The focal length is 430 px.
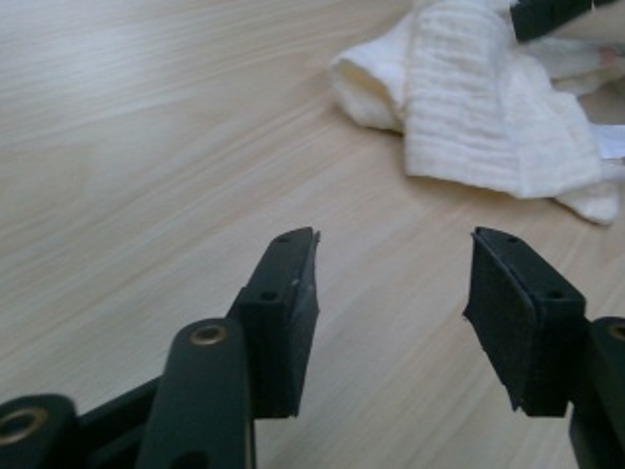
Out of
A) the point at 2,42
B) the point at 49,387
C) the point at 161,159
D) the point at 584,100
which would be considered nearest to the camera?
the point at 49,387

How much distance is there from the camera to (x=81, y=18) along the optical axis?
0.223 metres

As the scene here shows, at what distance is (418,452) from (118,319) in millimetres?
108

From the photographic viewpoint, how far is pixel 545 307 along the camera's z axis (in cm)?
6.8

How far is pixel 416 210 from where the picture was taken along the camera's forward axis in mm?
191

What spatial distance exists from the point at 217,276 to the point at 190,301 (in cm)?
1.3

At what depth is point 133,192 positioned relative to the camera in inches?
6.81

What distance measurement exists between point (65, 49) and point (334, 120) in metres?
0.130

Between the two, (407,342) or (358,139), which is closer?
(407,342)

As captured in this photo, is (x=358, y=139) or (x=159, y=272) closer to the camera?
(x=159, y=272)

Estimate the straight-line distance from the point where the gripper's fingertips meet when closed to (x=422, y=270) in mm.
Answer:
68

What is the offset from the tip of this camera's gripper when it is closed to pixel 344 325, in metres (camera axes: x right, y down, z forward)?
(-0.009, 0.026, 0.044)

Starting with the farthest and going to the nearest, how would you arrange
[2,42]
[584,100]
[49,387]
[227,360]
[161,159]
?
[584,100]
[2,42]
[161,159]
[49,387]
[227,360]

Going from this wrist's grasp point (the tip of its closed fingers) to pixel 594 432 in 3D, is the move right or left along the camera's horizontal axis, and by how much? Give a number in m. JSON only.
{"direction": "right", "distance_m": 0.024}

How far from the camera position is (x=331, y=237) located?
6.93 inches

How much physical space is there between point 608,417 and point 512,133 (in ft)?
0.563

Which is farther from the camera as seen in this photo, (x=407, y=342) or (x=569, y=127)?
(x=569, y=127)

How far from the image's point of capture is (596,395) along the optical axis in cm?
6.3

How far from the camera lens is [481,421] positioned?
0.473ft

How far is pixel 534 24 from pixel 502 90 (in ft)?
0.165

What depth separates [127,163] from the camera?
0.591 ft

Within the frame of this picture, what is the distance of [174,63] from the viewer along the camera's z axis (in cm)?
21.7

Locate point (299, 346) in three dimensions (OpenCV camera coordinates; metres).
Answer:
(-0.002, 0.021, 0.079)

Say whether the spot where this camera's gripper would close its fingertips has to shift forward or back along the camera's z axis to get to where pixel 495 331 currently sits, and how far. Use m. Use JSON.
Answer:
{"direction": "back", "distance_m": 0.027}

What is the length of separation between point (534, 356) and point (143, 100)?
19.2 cm

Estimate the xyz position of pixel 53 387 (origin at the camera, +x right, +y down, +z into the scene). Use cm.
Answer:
(-7.6, 4.5, 13.2)

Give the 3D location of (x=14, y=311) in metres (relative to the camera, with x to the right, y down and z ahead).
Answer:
(-0.093, 0.024, 0.142)
